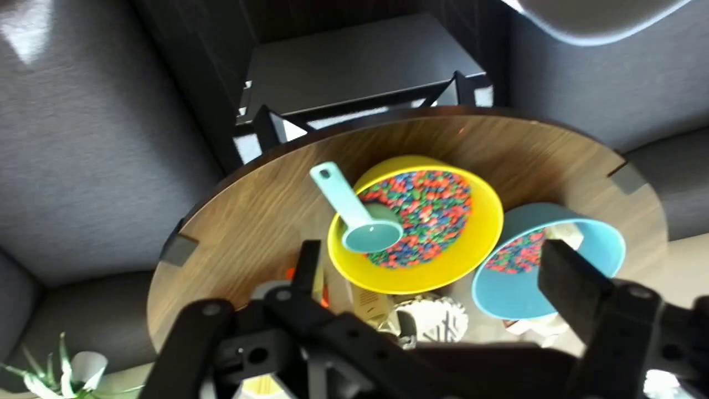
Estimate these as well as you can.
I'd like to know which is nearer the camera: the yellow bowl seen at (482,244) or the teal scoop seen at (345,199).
The teal scoop
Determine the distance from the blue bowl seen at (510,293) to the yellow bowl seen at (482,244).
15.8 cm
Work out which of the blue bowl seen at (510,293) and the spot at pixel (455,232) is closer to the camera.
The spot at pixel (455,232)
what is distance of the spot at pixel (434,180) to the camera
41.3 cm
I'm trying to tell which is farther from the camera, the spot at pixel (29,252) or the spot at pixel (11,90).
The spot at pixel (29,252)
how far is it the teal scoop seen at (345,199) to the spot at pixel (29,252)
133.4 cm
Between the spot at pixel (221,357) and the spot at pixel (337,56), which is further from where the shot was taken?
The spot at pixel (337,56)
